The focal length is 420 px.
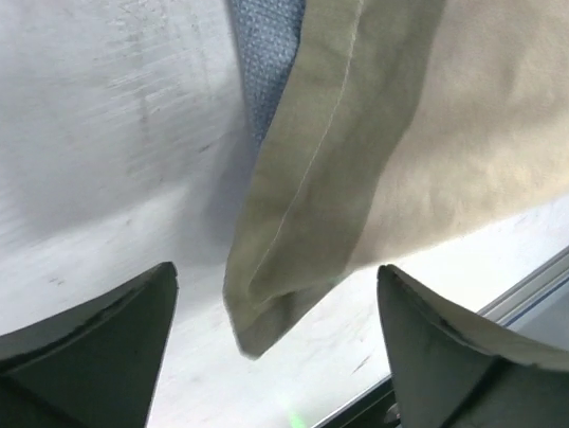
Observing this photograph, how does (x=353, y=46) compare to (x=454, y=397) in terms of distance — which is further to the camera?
(x=353, y=46)

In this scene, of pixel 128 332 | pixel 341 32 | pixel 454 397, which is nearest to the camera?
pixel 454 397

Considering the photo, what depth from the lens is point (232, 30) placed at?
0.166m

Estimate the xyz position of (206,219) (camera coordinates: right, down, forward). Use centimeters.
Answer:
(-3.7, 0.3, 20.0)

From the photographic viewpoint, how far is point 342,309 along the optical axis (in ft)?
0.932

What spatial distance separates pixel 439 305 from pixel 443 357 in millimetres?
19

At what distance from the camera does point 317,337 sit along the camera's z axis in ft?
0.932

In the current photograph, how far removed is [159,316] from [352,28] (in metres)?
0.122

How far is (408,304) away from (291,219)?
80mm

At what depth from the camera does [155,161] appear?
0.175 metres

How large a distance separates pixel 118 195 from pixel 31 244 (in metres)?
0.038

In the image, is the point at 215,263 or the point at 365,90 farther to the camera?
the point at 215,263

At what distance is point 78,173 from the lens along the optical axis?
16.3 centimetres

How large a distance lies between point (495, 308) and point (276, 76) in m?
0.347

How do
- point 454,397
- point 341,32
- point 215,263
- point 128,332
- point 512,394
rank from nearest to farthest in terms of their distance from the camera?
point 512,394
point 454,397
point 128,332
point 341,32
point 215,263

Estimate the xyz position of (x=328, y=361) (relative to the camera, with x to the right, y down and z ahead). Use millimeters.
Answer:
(33, 109, 303)

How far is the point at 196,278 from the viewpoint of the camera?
213 millimetres

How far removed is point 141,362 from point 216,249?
0.100 meters

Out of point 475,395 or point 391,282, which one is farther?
point 391,282

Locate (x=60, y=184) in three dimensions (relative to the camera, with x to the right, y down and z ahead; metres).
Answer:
(-0.086, -0.011, 0.161)

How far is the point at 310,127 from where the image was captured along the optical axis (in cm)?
16.8

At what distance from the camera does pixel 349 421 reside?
344mm

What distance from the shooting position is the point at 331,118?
166mm
